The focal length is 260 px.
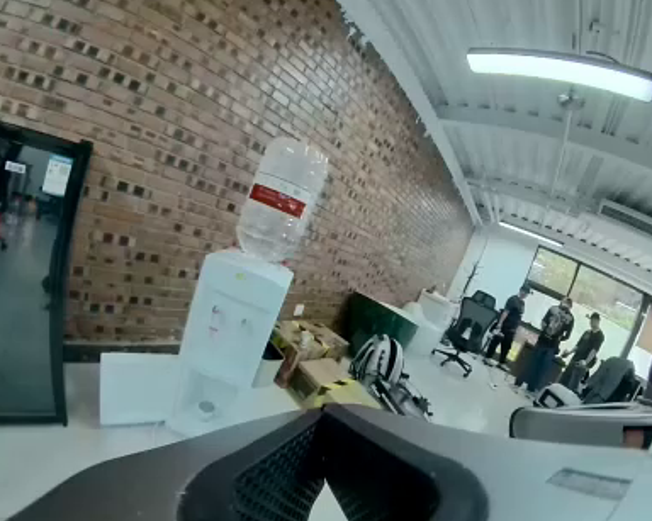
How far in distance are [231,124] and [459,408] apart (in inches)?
115.21

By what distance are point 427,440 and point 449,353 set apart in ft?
12.42

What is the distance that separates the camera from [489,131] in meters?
2.49

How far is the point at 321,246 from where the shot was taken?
1.88 metres

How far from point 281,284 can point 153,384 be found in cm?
64.6

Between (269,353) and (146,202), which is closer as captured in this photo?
(146,202)

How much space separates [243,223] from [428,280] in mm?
3624

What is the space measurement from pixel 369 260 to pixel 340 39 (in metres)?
1.79

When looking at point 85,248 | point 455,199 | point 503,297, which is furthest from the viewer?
point 503,297

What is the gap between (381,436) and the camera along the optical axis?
74 millimetres

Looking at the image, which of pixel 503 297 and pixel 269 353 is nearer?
pixel 269 353

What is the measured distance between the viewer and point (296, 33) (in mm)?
1106

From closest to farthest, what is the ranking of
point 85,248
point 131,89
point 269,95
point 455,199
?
point 131,89 → point 85,248 → point 269,95 → point 455,199

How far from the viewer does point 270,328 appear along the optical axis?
819 millimetres

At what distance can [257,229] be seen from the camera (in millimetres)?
821

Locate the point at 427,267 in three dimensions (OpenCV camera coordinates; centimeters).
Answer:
(146.9, 9.4, 360.6)

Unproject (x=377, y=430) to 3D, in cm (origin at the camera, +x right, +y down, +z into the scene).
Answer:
(1.9, 6.0, 7.9)

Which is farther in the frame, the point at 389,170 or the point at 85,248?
the point at 389,170

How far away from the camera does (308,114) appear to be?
1375mm

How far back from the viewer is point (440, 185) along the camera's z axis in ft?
9.81

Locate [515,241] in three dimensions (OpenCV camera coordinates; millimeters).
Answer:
(3817, -396, 4557)

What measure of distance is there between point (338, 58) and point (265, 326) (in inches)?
62.42

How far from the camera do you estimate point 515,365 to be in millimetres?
3531
